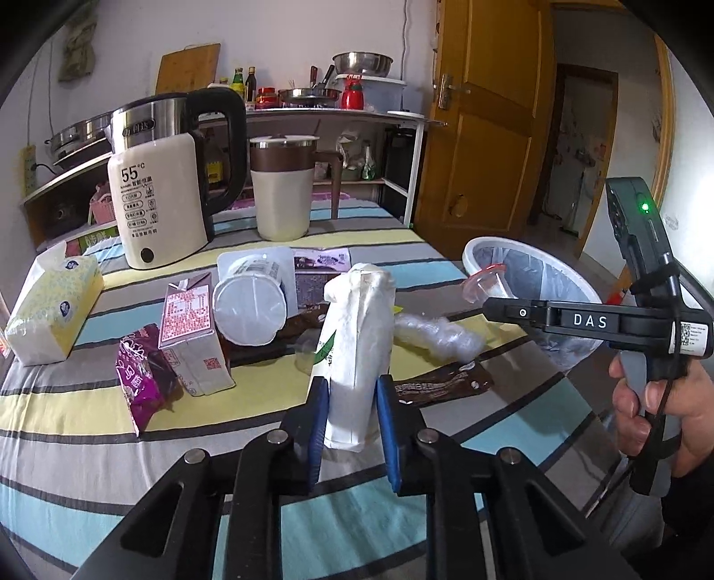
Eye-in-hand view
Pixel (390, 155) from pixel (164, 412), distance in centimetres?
138.0
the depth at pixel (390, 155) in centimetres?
119.2
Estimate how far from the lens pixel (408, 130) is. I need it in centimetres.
117.6
